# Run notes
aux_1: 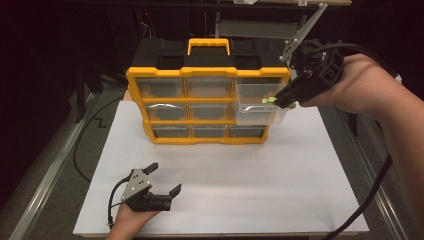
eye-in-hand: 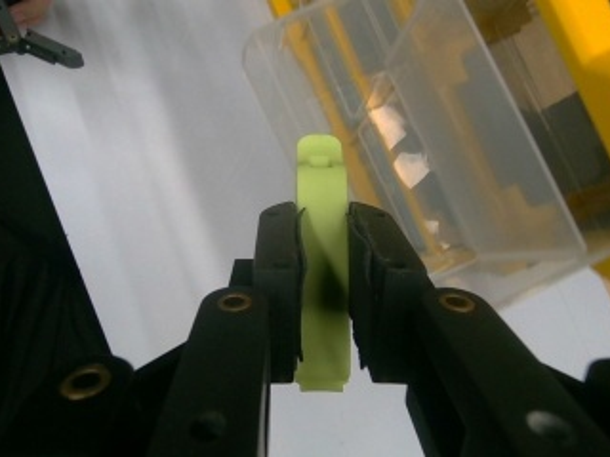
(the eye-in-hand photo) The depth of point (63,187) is 40.5 cm.
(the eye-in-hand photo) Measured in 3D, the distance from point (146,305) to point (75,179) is 14.6 cm.
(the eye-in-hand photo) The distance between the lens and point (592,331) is 45.4 cm.
